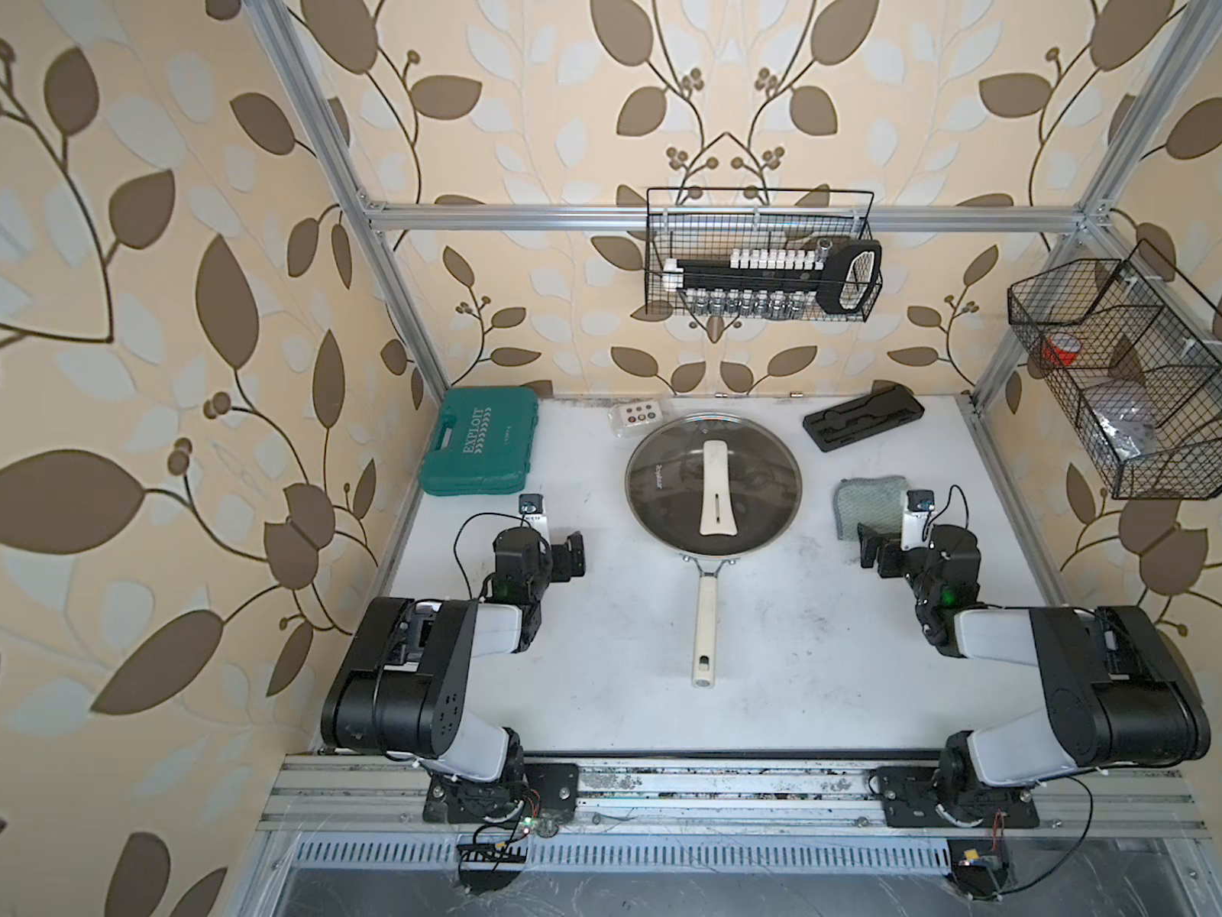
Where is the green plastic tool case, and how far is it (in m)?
(486, 437), 1.092 m
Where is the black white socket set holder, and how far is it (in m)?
(749, 284), 0.869 m
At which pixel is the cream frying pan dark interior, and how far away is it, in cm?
(709, 553), 88.0 cm
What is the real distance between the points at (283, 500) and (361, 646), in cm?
42.1
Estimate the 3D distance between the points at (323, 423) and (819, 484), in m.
0.864
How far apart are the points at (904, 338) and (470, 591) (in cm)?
93.0
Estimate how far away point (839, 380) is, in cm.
123.4
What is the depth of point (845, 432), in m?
1.145
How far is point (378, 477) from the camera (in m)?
1.008
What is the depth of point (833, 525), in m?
1.029
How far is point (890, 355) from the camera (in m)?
1.176
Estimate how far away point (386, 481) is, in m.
1.013
